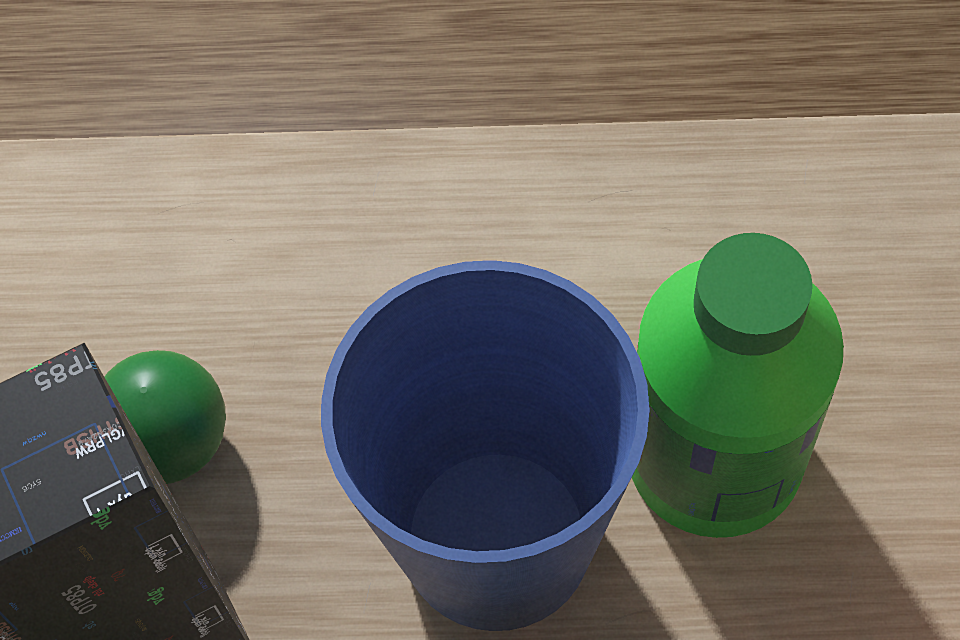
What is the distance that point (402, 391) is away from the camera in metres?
0.50

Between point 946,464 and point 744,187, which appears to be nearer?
point 946,464

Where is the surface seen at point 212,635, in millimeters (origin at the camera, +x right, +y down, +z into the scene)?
(-73, 86, 465)

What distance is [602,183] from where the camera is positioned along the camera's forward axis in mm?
598

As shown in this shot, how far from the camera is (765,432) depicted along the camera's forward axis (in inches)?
18.24

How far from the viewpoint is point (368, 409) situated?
48.0cm

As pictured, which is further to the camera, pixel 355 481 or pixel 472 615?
pixel 472 615

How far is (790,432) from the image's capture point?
0.47 metres

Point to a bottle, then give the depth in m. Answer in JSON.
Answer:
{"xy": [734, 385], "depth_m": 0.456}

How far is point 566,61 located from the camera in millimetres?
1500

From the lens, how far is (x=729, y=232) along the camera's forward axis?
587 mm

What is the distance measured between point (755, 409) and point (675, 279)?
0.05 metres

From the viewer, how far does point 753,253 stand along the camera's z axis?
0.45m

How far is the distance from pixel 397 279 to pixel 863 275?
159 millimetres

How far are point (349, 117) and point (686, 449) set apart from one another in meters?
1.04

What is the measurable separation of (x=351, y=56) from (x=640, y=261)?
96.7 cm

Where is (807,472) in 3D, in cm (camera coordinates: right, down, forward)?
(10.6, 4.9, 54.7)

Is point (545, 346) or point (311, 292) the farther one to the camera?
point (311, 292)
